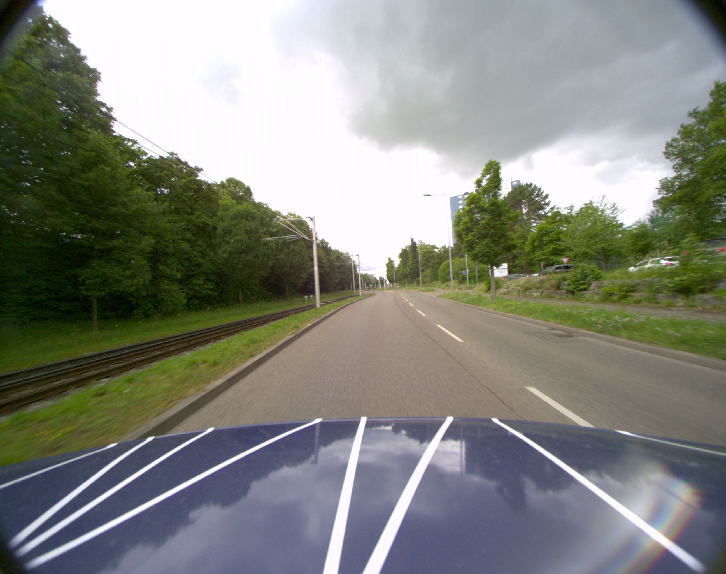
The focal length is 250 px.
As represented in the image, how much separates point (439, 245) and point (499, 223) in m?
56.5

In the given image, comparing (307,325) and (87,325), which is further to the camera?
(87,325)

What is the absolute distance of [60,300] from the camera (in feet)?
44.8

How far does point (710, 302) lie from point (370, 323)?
11298 mm

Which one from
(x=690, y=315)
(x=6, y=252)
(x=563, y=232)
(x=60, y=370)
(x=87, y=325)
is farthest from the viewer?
(x=563, y=232)

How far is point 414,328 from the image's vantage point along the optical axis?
9930 mm

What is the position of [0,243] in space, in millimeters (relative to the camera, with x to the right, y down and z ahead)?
(-15506, -1980, 10877)

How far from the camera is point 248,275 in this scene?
23.0m

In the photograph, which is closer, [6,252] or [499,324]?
[499,324]

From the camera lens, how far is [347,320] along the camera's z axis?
12.7m

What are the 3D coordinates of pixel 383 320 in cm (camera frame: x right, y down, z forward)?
(93, 148, 1226)

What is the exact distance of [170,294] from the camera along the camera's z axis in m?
17.7

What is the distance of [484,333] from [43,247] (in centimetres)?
1939

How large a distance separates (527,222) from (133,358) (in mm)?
53980

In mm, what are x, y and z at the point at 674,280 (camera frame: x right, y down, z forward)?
(10989, -326, 9032)

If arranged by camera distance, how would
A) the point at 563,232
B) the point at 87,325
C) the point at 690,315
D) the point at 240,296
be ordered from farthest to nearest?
the point at 563,232, the point at 240,296, the point at 87,325, the point at 690,315

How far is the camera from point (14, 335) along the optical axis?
11752mm

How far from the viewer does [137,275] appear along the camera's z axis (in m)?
13.4

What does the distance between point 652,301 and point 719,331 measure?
5648 millimetres

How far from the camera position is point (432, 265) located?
76342 millimetres

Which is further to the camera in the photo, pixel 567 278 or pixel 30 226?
pixel 567 278

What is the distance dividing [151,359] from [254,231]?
1752 centimetres

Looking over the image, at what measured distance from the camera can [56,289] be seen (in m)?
13.2
